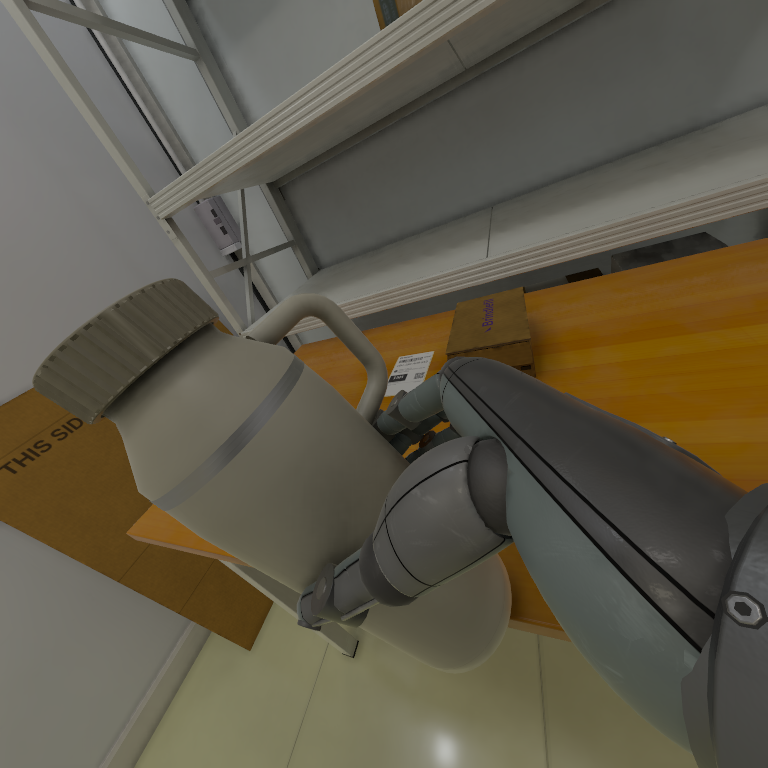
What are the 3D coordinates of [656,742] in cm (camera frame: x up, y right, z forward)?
(-70.6, 53.7, 60.7)

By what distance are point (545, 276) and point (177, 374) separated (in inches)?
51.64

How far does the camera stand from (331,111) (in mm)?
569

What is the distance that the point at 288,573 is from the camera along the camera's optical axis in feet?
0.49

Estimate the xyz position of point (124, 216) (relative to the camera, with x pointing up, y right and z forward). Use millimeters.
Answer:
(584, -905, 1074)

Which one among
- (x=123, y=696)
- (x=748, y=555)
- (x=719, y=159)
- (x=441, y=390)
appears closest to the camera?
(x=748, y=555)

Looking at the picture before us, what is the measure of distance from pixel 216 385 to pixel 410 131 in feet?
4.00

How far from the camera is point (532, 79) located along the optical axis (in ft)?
2.83

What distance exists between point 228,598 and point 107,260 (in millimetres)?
1188

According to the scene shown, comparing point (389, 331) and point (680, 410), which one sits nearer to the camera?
point (680, 410)

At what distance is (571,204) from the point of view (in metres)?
0.72

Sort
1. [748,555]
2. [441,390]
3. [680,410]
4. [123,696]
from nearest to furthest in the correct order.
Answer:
[748,555] → [441,390] → [680,410] → [123,696]

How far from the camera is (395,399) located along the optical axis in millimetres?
194

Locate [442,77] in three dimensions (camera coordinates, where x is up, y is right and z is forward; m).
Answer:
(0.824, 0.157, 0.828)

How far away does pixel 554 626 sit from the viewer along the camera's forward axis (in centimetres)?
23.1

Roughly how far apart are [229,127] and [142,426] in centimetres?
149.2

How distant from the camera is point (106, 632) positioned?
893 mm

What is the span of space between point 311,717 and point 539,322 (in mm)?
1158

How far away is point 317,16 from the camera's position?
35.64 inches

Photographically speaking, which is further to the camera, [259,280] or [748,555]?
[259,280]

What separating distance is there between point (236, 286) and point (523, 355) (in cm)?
142.1

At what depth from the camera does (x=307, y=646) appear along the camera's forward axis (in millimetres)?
978

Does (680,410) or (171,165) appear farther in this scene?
(171,165)
